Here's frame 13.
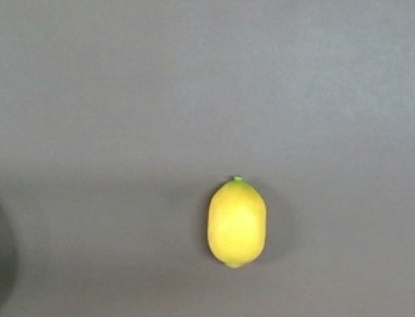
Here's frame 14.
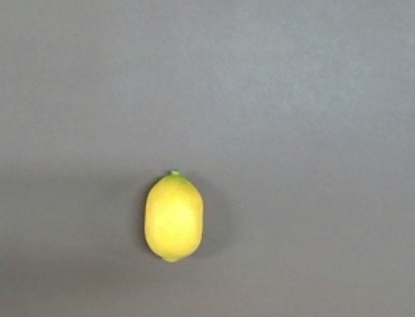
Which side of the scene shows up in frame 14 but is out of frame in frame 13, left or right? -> right
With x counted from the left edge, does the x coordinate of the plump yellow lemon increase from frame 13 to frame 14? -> no
